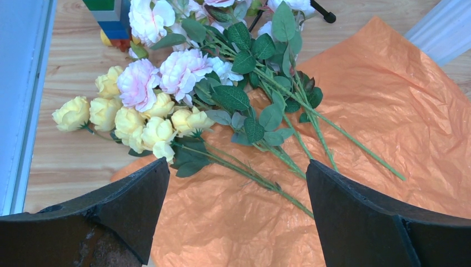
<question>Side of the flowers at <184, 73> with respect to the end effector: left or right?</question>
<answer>left</answer>
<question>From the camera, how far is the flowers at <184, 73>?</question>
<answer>approximately 0.298 m</answer>
